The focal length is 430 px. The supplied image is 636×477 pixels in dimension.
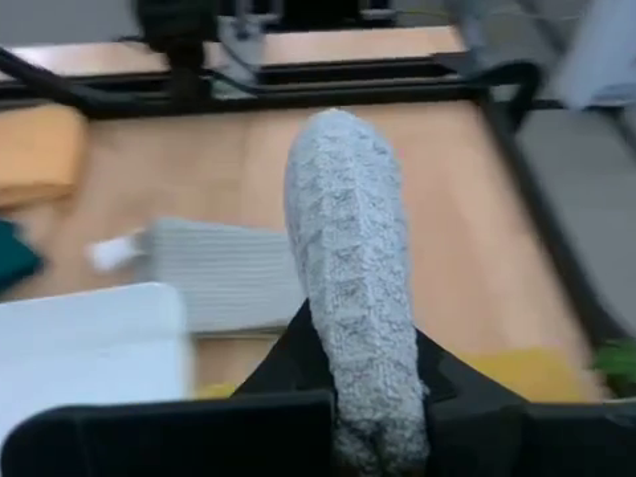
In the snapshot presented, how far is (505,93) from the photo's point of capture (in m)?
0.55

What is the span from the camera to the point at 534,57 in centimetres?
207.7

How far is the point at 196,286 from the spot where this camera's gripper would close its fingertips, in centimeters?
28.8

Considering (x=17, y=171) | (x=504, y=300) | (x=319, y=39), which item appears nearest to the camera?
(x=504, y=300)

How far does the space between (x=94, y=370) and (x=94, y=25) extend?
2.34 metres

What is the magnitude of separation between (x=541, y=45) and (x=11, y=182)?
2.40m

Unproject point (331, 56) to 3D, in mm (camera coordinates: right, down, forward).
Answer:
(20, -260, 615)

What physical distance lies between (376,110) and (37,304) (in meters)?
0.42

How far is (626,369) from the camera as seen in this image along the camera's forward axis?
0.786ft

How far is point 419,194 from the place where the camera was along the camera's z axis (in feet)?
1.52

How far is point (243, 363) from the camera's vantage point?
0.35 metres

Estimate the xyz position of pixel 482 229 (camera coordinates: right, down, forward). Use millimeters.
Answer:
(165, -8, 433)

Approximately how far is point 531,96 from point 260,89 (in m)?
0.35

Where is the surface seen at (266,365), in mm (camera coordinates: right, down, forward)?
(-8, 20, 69)

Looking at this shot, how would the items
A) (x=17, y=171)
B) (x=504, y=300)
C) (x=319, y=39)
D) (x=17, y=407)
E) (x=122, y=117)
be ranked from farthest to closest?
1. (x=319, y=39)
2. (x=122, y=117)
3. (x=17, y=171)
4. (x=504, y=300)
5. (x=17, y=407)

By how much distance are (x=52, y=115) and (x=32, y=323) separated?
0.30 meters

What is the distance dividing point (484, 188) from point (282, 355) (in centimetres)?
44.1

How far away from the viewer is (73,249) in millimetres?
422

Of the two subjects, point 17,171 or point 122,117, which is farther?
point 122,117

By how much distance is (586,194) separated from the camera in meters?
1.60

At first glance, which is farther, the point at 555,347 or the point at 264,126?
the point at 264,126

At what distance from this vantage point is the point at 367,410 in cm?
6.3

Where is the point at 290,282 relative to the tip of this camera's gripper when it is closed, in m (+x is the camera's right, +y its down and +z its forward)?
(-0.033, 0.019, 0.265)

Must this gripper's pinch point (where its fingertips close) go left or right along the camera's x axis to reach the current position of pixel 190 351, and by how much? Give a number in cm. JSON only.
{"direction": "left", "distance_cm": 11.5}

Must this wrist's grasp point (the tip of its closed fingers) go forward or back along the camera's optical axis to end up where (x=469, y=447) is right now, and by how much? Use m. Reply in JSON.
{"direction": "back", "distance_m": 0.062}

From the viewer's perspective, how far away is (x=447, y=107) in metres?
0.55

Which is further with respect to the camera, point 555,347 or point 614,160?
point 614,160
